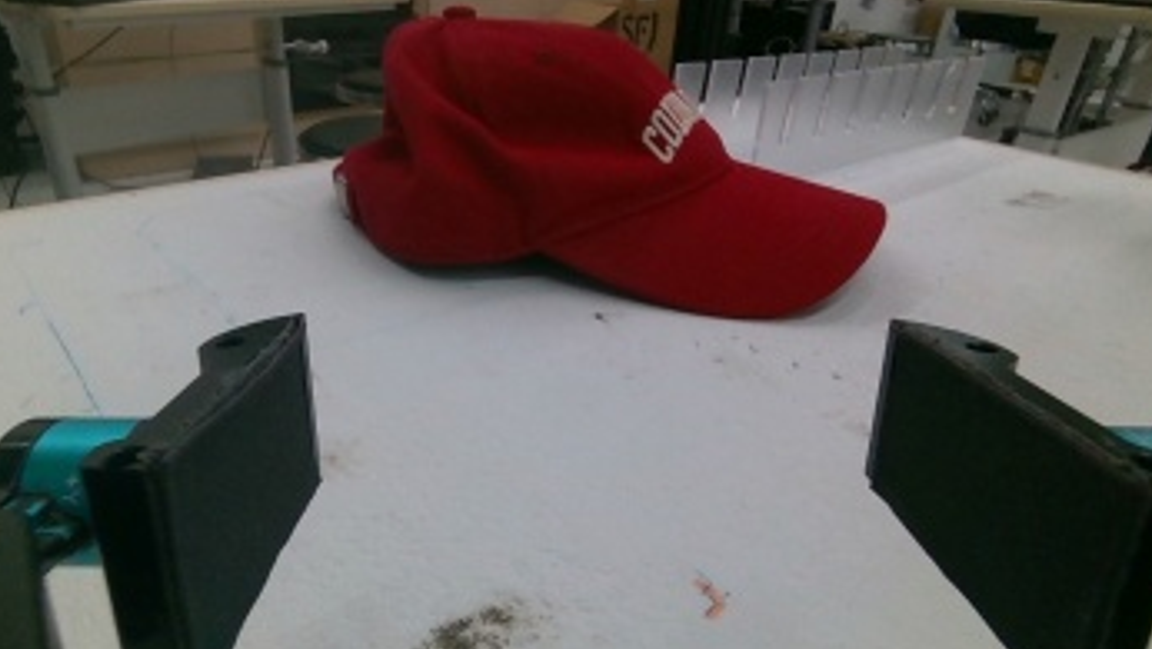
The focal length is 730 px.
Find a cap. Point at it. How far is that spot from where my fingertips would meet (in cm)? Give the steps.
Where the fingertips would meet: pixel (584, 370), depth: about 11.4 cm
Cap: pixel (600, 174), depth: about 30.6 cm
Forward = object depth - fingertip depth = 30.6 - 11.4 = 19.2 cm
Right of the fingertips: about 2.3 cm
Down from the fingertips: about -7.0 cm
Total distance = sqrt(forward^2 + right^2 + down^2) = sqrt(19.2^2 + 2.3^2 + (-7.0)^2) = 20.6 cm
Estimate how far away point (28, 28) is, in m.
1.47
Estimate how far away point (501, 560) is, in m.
0.17
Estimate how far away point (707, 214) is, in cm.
31.3
